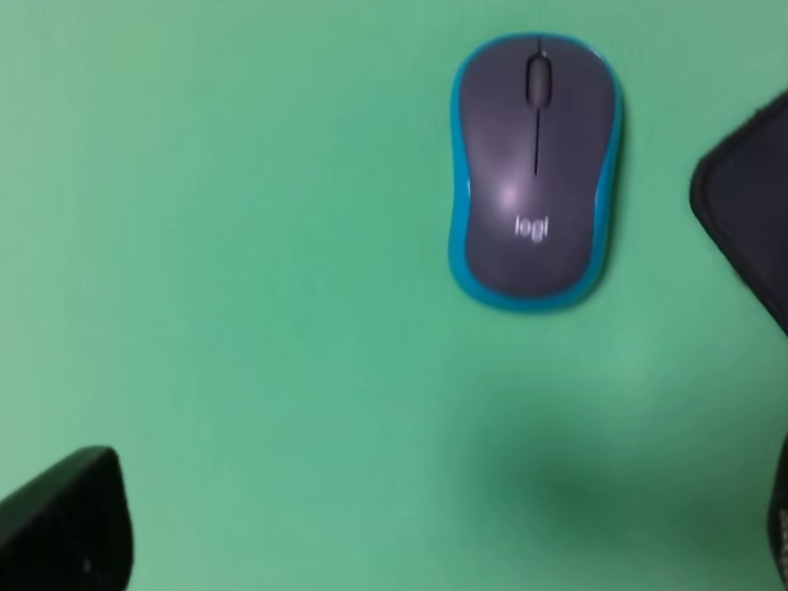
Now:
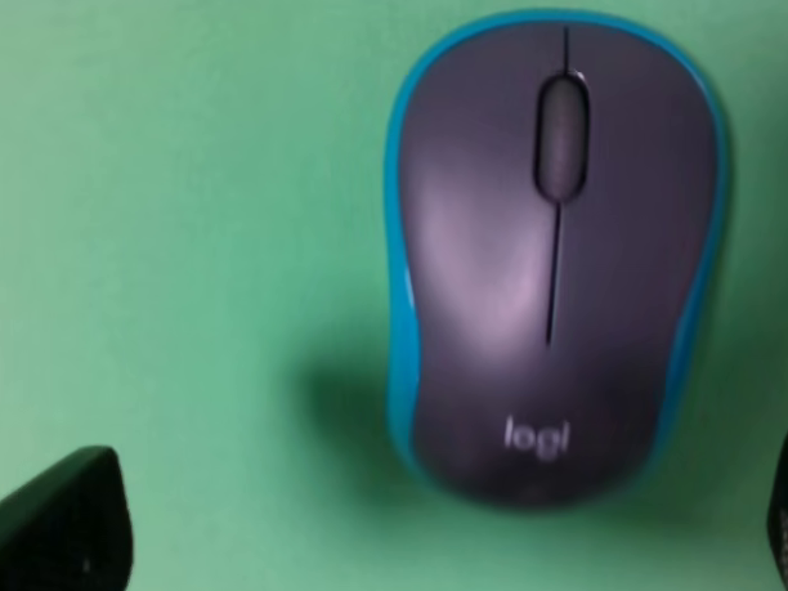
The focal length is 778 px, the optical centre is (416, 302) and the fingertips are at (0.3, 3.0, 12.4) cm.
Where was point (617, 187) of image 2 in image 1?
[568, 105]
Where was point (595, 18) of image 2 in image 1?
[556, 35]
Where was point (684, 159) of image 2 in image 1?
[601, 94]
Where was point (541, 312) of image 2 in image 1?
[531, 160]
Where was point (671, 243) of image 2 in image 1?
[596, 133]
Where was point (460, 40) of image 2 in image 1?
[488, 45]
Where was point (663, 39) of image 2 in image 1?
[586, 44]
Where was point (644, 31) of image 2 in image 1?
[576, 40]
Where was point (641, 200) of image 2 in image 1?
[580, 111]
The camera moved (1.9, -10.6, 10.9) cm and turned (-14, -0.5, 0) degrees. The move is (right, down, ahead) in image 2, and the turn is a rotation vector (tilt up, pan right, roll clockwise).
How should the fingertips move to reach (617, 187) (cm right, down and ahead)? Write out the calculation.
In image 1: (568, 105)
Lens distortion: small
Corrected for the turn = (568, 105) rotated by (14, 0.5, 0) degrees = (591, -116)
Parallax in y = -116 − 187 = -303 px
Pixels from centre = -116 − 302 = -418 px
Depth = (focal length × move down − pixels from centre × move ahead) ÷ parallax = (778 × (-10.6) − (-418) × 10.9) ÷ (-303) = (-8246.8 − (-4556.2)) ÷ (-303) = -3690.6 ÷ (-303) = 12.2 cm
Right of the camera = (x − centre x) × depth ÷ focal length = (617 − 416) × 12.2 ÷ 778 = 3.2 cm
Down from the camera = (y − centre y) × depth ÷ focal length = (187 − 302) × 12.2 ÷ 778 = -1.8 cm
From the fingertips = (right, down, depth) − fingertips = (3.2, -1.8, 12.2) − (0.3, 3.0, 12.4) = (2.9, -4.8, -0.2) cm
Between the fingers? no
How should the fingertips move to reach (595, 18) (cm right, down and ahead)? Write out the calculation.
In image 1: (556, 35)
Lens distortion: small
Corrected for the turn = (556, 35) rotated by (14, 0.5, 0) degrees = (581, -203)
Parallax in y = -203 − 18 = -221 px
Pixels from centre = -203 − 302 = -505 px
Depth = (focal length × move down − pixels from centre × move ahead) ÷ parallax = (778 × (-10.6) − (-505) × 10.9) ÷ (-221) = (-8246.8 − (-5504.5)) ÷ (-221) = -2742.3 ÷ (-221) = 12.4 cm
Right of the camera = (x − centre x) × depth ÷ focal length = (595 − 416) × 12.4 ÷ 778 = 2.9 cm
Down from the camera = (y − centre y) × depth ÷ focal length = (18 − 302) × 12.4 ÷ 778 = -4.5 cm
From the fingertips = (right, down, depth) − fingertips = (2.9, -4.5, 12.4) − (0.3, 3.0, 12.4) = (2.6, -7.5, 0.0) cm
Between the fingers? no
